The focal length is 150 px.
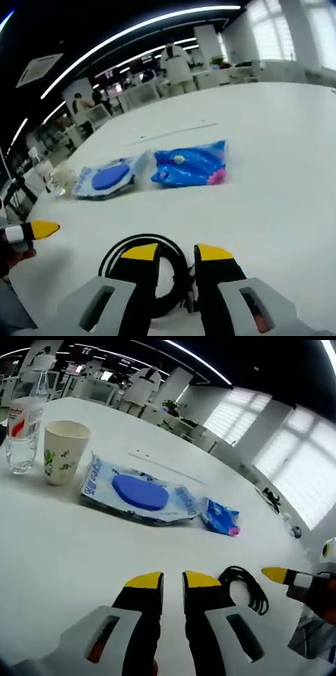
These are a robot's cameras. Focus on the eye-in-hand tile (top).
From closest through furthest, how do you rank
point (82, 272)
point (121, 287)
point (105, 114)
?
point (121, 287)
point (82, 272)
point (105, 114)

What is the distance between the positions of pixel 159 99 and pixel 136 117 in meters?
1.493

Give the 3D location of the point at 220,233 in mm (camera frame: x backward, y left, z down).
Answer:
(-155, -62, 76)

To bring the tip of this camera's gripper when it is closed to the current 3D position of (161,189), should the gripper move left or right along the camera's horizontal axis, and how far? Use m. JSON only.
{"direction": "left", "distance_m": 0.026}

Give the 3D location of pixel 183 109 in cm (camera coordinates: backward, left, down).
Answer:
(-58.7, -6.5, -24.7)

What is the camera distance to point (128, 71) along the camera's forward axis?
9.488 ft

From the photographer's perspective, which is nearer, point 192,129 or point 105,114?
point 192,129

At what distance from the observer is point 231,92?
2.040 ft

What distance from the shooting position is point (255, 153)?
0.237m

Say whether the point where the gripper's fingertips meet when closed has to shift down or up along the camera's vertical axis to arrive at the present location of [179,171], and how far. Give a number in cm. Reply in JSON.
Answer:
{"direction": "up", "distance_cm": 5.5}

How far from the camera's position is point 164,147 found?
36.8cm

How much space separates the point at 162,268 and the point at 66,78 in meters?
5.933

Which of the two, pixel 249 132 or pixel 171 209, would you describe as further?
pixel 249 132

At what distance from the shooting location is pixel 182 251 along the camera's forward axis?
0.500 ft

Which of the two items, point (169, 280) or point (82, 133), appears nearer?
point (169, 280)

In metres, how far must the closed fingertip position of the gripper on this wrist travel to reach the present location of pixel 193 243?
0.045

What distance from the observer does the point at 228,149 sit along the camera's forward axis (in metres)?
0.275

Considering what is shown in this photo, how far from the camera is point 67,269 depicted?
166mm

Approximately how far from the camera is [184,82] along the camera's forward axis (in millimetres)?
2444

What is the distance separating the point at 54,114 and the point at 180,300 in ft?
19.192

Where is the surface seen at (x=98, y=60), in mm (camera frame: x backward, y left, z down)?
(-3746, 2472, -3797)

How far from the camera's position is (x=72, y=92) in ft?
12.713

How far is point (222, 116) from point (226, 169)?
248 millimetres

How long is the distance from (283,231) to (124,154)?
0.410m

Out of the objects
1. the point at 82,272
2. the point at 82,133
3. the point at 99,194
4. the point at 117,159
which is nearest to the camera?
the point at 82,272

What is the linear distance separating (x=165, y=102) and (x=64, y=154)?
14.448 ft

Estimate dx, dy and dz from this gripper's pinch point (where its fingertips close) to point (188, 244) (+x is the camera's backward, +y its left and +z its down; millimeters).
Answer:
(-33, -7, 30)
